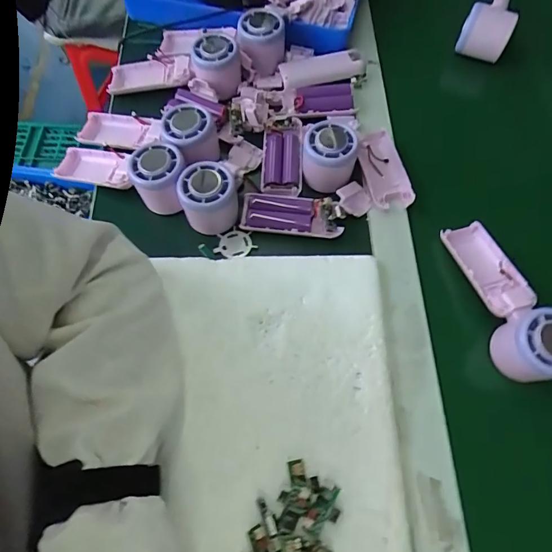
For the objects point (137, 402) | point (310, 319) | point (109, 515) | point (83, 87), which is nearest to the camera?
point (109, 515)

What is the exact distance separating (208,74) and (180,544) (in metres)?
0.451

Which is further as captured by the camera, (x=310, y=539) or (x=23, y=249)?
(x=310, y=539)

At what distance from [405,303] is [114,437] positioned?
0.271m

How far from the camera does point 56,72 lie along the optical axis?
144.8 cm

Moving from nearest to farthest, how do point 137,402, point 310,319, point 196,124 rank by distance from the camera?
point 137,402 → point 310,319 → point 196,124

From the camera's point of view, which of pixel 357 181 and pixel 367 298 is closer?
pixel 367 298

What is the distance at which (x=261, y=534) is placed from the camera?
12.37 inches

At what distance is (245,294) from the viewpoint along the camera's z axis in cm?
39.8

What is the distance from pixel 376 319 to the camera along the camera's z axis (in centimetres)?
39.2

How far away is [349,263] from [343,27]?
0.306 metres

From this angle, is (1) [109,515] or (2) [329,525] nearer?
(1) [109,515]

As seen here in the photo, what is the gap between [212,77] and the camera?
0.474m

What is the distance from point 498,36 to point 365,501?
23.03 inches

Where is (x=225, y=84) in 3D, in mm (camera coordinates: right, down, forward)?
(-58, -219, 481)

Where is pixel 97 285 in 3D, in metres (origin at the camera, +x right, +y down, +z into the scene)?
(-0.139, 0.008, 0.328)

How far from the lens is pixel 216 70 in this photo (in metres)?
0.467

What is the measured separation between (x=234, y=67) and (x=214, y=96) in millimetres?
39

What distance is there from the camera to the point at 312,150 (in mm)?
421

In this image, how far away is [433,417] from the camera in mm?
365

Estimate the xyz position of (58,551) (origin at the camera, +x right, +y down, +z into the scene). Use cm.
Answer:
(-13.3, 16.9, 25.9)

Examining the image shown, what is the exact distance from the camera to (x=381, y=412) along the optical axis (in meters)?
0.361

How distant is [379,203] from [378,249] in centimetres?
6.0
